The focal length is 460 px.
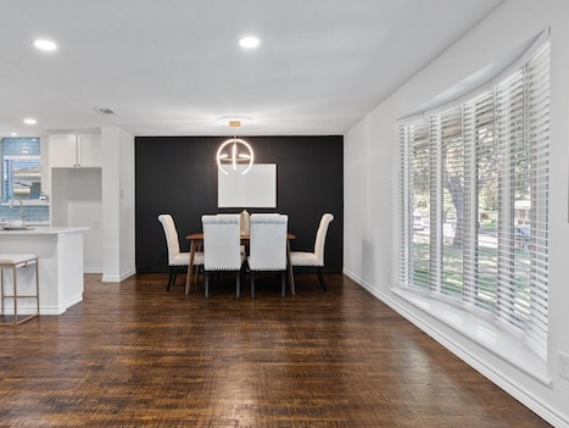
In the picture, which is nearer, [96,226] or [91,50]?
[91,50]

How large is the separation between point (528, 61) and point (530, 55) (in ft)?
0.50

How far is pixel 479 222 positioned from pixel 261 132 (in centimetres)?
430

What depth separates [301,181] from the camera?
25.4 ft

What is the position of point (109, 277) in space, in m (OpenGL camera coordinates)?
(-2.63, -0.95, -6.63)

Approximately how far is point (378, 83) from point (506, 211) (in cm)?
188

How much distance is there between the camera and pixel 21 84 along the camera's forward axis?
428 centimetres

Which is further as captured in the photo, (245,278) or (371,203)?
(245,278)

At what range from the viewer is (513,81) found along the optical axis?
125 inches

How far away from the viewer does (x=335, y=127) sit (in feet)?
22.9

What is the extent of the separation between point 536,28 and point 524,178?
3.15ft

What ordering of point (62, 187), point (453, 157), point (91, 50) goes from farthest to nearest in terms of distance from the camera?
point (62, 187)
point (453, 157)
point (91, 50)

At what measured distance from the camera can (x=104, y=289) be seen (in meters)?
6.00

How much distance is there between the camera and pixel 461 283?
3997 mm

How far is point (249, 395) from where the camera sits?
2.64 meters

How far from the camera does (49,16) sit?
2.78m

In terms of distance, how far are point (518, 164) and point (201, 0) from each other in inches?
89.8

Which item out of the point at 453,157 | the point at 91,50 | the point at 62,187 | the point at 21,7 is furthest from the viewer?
the point at 62,187

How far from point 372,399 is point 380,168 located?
3.32 meters

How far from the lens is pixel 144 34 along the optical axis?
3130 mm

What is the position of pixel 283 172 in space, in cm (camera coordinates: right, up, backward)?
(-3, 70, -773)

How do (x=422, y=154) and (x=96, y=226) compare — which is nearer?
(x=422, y=154)

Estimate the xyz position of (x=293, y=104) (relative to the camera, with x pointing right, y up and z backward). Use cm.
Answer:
(9, 128, -536)
